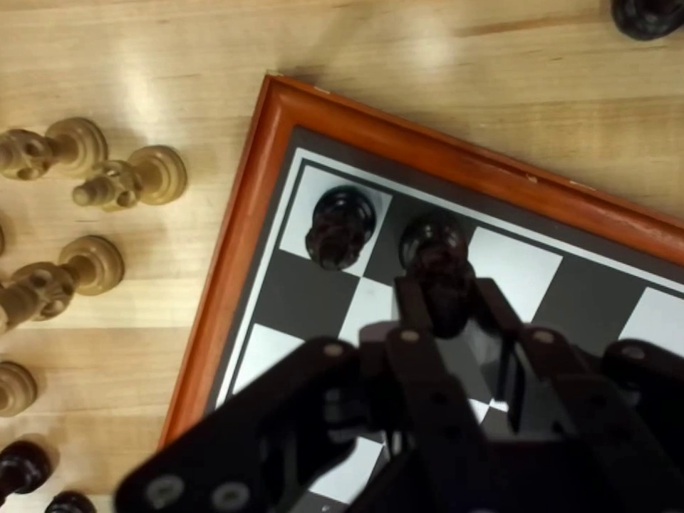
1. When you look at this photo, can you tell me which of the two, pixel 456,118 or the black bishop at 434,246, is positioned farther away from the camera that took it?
Pixel 456,118 sits farther back.
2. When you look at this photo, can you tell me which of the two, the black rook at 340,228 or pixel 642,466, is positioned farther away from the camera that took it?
The black rook at 340,228 sits farther back.
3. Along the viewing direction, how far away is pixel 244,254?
Maybe 0.247m.
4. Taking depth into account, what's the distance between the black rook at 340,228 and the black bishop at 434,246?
I'd say 0.035m.
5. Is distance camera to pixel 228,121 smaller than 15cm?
No
